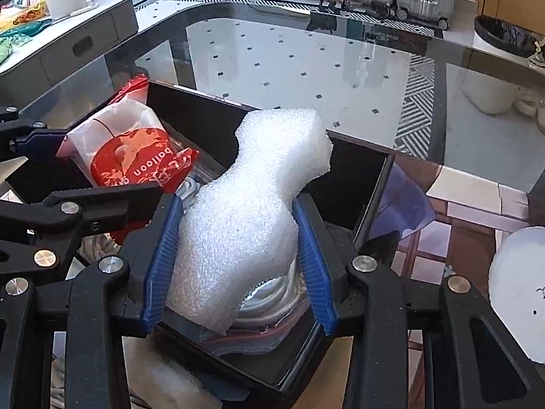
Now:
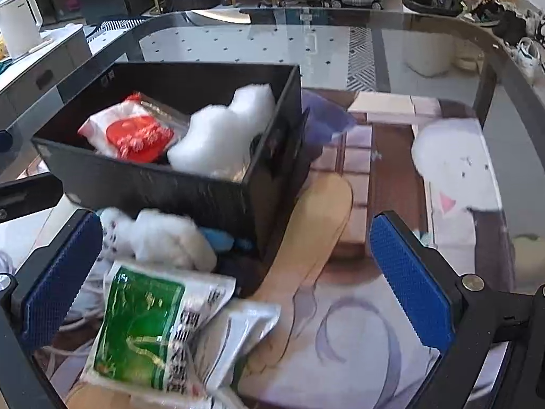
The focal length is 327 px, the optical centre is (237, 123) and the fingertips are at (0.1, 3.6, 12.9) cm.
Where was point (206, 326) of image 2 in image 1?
out of view
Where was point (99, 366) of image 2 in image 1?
out of view
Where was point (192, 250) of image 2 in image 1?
out of view
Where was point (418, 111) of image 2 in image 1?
[505, 210]
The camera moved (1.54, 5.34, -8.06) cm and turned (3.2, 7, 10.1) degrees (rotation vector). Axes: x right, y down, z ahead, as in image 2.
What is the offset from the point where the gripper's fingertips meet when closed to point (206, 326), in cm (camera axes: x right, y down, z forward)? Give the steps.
Match in image 1: out of view, so can't triangulate
Depth by eye: about 14.3 cm
Right of the camera: about -1.5 cm
Down from the camera: about 10.4 cm
From the fingertips = (right, down, depth) - fingertips = (-1.5, 10.4, 14.3) - (0.1, 3.6, 12.9) = (-1.6, 6.8, 1.4) cm
Would the fingertips close on that exact spot? no
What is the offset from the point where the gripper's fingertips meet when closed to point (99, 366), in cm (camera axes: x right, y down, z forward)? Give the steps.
Match in image 1: out of view, so can't triangulate
Depth by eye: about 12.4 cm
Right of the camera: about -7.2 cm
Down from the camera: about 12.7 cm
From the fingertips = (right, down, depth) - fingertips = (-7.2, 12.7, 12.4) - (0.1, 3.6, 12.9) = (-7.3, 9.1, -0.5) cm
Would the fingertips close on that exact spot? no
